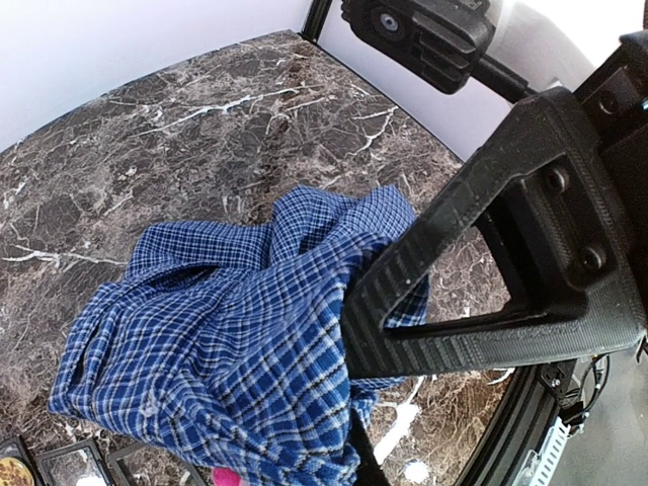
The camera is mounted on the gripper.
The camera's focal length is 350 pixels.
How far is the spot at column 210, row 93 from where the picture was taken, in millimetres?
roughly 482 millimetres
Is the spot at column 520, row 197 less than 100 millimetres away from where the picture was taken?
yes
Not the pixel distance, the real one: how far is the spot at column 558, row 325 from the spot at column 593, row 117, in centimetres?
roughly 5.2 centimetres
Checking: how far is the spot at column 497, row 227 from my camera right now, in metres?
roughly 0.095 metres
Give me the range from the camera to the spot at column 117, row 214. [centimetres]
roughly 35.2 centimetres
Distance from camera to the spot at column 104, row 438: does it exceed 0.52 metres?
no
